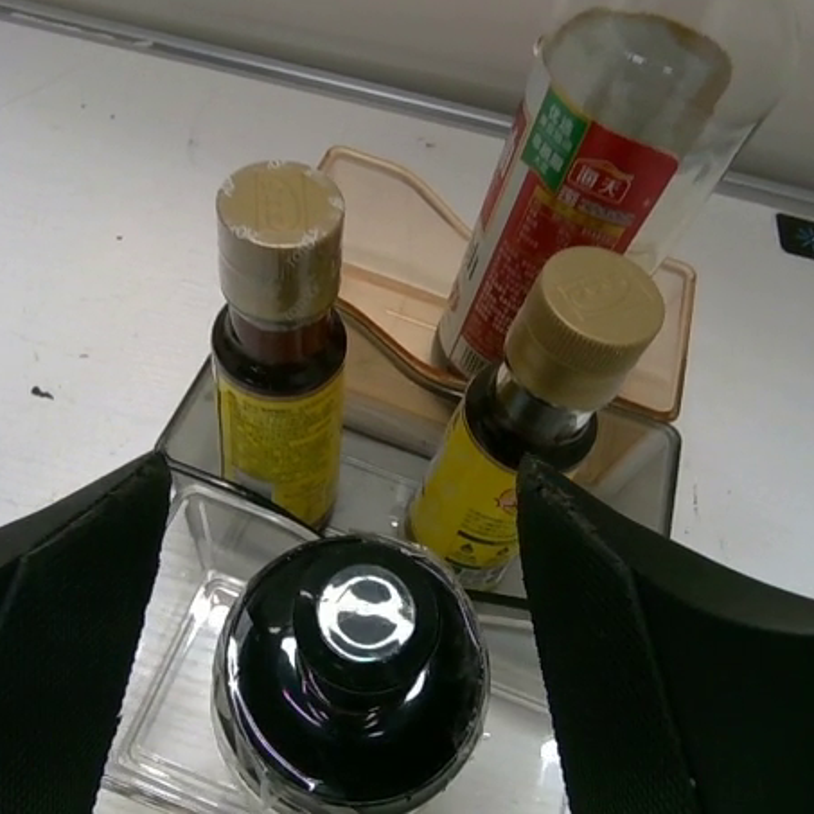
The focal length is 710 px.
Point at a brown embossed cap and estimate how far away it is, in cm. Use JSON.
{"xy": [279, 207], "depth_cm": 15.2}
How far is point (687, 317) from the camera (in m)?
0.27
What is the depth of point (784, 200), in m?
0.43
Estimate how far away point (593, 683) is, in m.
0.10
